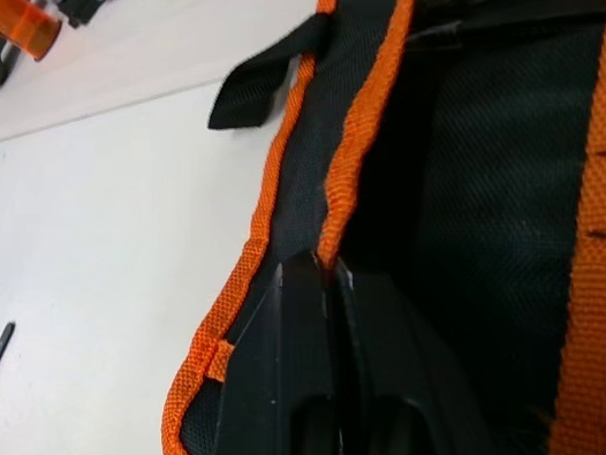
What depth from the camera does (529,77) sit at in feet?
0.333

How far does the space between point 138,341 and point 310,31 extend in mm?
127

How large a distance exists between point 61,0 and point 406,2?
1.218 feet

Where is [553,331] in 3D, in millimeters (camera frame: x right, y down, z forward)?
(44, 18, 81)

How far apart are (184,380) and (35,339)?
0.142 meters

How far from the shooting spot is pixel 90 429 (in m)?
0.160

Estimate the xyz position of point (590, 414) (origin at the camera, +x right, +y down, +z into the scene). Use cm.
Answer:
(4.6, 3.0, 7.3)

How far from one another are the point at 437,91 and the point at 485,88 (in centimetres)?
1.2

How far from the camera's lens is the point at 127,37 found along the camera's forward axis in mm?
303

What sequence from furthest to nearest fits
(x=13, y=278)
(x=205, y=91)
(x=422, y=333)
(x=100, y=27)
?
(x=100, y=27)
(x=13, y=278)
(x=205, y=91)
(x=422, y=333)

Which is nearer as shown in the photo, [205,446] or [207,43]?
[205,446]

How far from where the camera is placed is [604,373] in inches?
2.90

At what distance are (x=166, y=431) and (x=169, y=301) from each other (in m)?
0.053

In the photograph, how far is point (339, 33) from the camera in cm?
15.3

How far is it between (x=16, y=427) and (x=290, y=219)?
0.561ft

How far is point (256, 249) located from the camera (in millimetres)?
136

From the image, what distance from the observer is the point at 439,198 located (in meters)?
0.105

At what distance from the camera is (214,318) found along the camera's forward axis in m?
0.129

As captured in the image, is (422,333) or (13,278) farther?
(13,278)

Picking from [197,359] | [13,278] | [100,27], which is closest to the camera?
[197,359]

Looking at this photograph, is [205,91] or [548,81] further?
[205,91]

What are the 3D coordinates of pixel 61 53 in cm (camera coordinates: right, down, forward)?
(-22.1, -16.0, 39.8)

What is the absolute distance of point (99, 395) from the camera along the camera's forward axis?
165 mm
